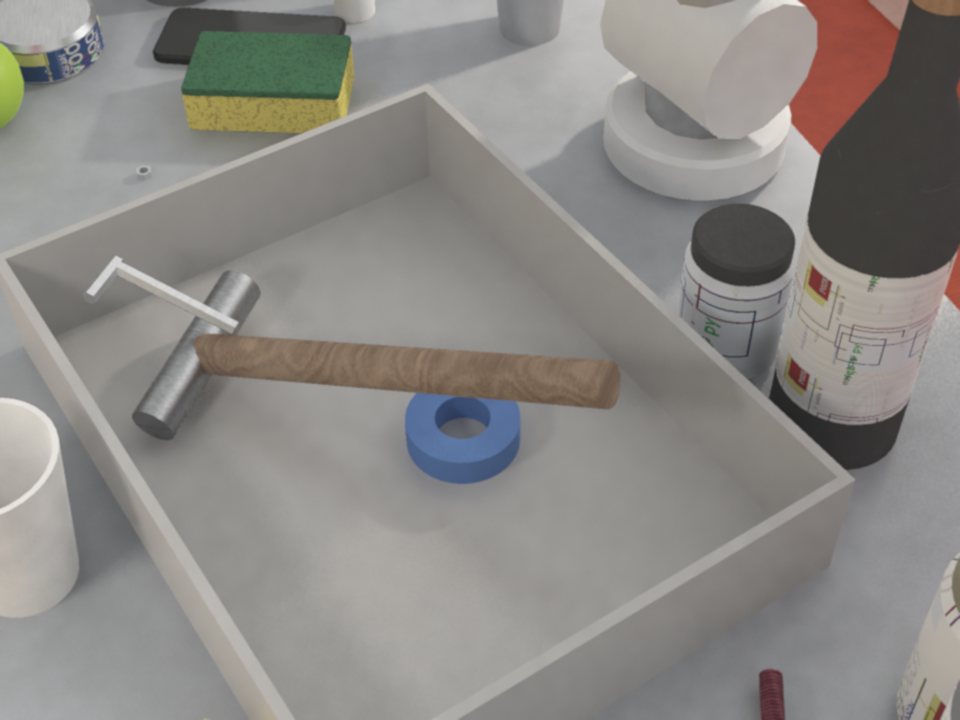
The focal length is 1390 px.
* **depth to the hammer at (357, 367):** 0.752 m.
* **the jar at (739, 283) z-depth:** 0.774 m.
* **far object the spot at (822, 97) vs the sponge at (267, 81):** The spot at (822, 97).
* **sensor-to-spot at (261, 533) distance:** 0.761 m.
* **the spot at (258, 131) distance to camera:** 1.005 m.
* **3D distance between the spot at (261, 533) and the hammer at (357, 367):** 0.106 m.
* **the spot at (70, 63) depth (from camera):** 1.043 m.
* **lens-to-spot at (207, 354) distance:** 0.806 m.
